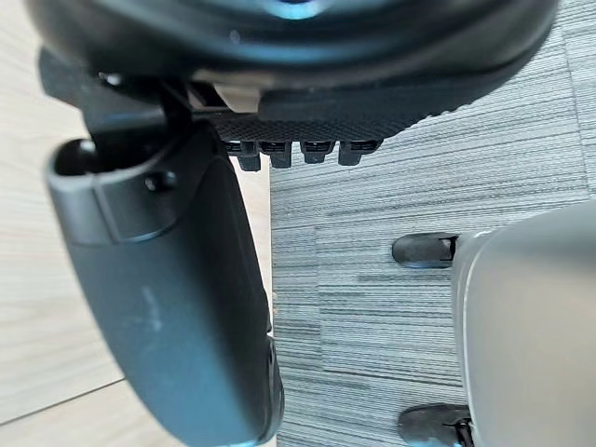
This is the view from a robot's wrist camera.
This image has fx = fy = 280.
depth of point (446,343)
roughly 51.5 cm
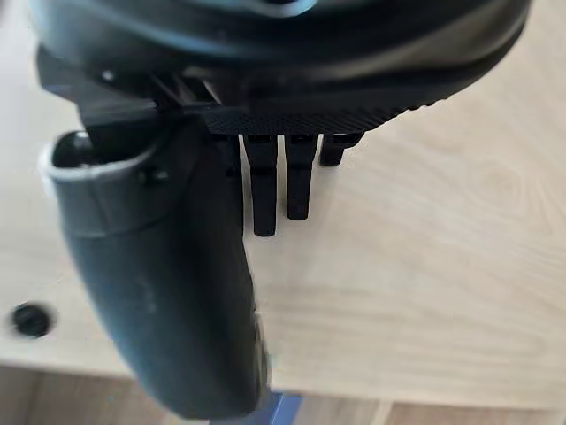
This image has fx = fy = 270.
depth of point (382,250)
roughly 21.1 cm
